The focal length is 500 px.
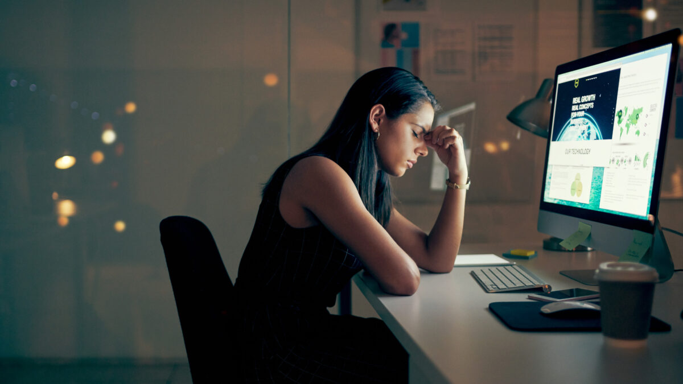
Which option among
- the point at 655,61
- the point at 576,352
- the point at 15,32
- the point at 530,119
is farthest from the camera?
the point at 15,32

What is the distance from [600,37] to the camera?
7.82ft

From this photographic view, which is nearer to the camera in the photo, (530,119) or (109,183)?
(530,119)

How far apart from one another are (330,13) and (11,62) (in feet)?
4.75

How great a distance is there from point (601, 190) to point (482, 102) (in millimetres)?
1293

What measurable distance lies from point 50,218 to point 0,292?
0.40 meters

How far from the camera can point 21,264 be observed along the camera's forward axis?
88.9 inches

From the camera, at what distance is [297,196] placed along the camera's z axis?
45.3 inches

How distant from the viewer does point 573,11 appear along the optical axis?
2.38 metres

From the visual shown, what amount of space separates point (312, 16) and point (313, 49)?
0.50ft

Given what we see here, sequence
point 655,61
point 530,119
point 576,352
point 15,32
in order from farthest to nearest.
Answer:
point 15,32 → point 530,119 → point 655,61 → point 576,352

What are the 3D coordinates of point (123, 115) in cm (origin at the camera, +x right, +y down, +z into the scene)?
(-99, -35, 225)

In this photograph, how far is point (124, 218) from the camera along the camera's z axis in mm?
2275

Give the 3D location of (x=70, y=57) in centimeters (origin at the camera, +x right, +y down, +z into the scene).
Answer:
(-121, -60, 222)

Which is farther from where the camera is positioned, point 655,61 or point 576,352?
point 655,61

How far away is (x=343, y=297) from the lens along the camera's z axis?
68.2 inches

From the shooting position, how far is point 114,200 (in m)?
2.27

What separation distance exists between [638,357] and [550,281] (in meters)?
0.54

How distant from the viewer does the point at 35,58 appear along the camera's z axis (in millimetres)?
2223

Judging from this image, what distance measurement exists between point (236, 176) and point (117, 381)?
105cm

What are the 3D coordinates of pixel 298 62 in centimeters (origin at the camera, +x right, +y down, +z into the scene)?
(-20, -59, 228)

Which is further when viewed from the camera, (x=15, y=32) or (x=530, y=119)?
(x=15, y=32)

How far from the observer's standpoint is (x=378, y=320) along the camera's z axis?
1.30 metres
